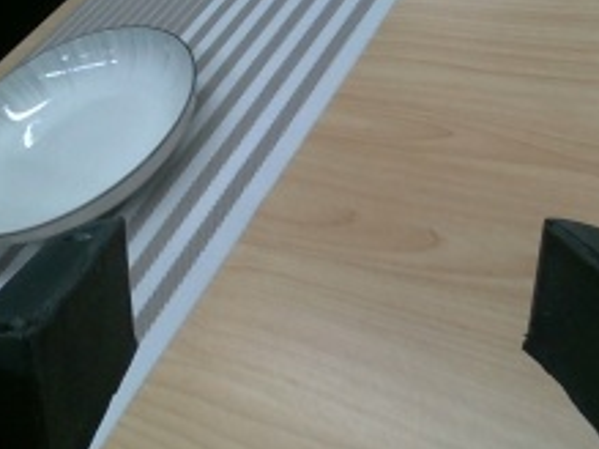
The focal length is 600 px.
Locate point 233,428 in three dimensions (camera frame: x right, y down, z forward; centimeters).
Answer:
(-2.6, 8.1, 23.6)

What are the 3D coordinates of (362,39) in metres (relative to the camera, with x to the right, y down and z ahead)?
(0.039, -0.114, 0.368)

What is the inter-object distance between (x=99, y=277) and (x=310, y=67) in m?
0.31

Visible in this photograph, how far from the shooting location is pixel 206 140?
35.2cm

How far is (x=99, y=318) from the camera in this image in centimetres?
8.1

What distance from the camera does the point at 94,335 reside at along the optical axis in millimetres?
80

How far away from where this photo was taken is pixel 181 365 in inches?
10.28

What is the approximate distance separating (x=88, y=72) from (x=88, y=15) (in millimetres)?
123

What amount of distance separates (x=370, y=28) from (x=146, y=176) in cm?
16.8

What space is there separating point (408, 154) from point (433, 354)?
108mm

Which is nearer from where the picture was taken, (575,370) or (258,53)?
(575,370)

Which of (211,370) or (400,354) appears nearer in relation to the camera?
(400,354)

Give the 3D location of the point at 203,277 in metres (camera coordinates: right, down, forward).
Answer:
(-0.047, 0.026, 0.288)

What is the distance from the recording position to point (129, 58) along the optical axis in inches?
15.83

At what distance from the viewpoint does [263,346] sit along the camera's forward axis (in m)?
0.26

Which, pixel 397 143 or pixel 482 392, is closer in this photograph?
pixel 482 392

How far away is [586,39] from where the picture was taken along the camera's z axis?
31.1 cm

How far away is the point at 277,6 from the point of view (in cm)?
42.1

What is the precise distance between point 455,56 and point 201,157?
0.508 feet

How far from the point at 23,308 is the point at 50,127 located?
37.7 centimetres

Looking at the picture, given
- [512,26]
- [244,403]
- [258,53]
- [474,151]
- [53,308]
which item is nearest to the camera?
[53,308]

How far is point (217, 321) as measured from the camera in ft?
0.89

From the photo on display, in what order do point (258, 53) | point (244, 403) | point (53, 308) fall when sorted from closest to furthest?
1. point (53, 308)
2. point (244, 403)
3. point (258, 53)
